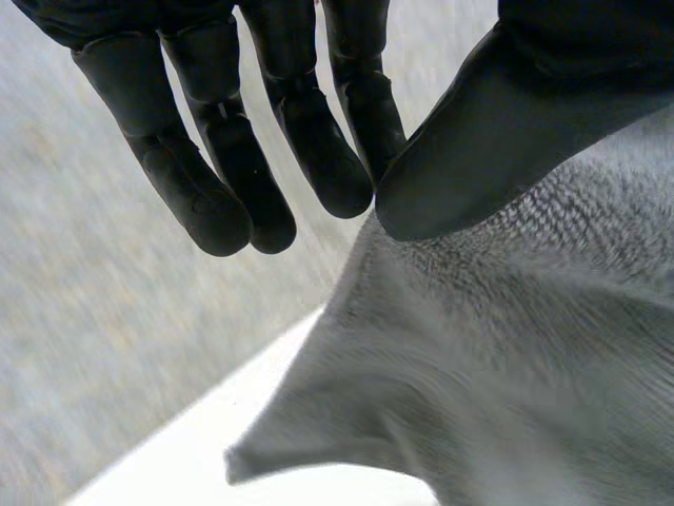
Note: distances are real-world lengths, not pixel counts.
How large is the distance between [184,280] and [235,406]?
19.2 cm

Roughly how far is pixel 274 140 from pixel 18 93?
1.068ft

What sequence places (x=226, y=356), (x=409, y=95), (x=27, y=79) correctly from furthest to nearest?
(x=409, y=95) > (x=226, y=356) > (x=27, y=79)

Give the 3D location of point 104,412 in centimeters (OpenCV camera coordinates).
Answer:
(-32.2, 21.5, 56.5)

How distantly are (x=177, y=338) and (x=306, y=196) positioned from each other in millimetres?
294

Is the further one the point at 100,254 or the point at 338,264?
the point at 338,264

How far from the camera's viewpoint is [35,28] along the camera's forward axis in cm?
50.7

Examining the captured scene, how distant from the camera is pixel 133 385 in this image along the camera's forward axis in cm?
57.8

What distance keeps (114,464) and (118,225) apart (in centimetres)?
33.3

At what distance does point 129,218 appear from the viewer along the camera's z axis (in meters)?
0.56

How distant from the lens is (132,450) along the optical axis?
57.9 centimetres

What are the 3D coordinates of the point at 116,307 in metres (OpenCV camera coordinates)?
(-0.304, 0.070, 0.563)

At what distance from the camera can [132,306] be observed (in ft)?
1.88

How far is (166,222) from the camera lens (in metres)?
0.58

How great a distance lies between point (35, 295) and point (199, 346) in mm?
219

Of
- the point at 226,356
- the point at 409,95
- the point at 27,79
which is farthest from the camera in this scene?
the point at 409,95

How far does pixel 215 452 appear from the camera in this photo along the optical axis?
0.48 metres

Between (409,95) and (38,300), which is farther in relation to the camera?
(409,95)

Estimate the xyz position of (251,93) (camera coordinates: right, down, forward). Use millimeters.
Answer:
(-132, -248, 626)

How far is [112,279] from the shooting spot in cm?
55.9

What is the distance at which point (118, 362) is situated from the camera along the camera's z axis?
56.9cm

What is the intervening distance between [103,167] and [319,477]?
0.47m
